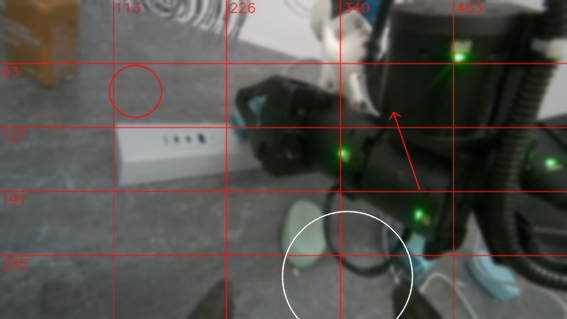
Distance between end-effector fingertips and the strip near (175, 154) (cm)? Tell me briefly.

Estimated at 19.9 centimeters.

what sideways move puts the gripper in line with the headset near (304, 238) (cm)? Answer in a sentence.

I'd say 0.6 centimeters left.

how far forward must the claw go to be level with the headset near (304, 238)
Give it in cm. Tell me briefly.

12.4 centimeters or so.

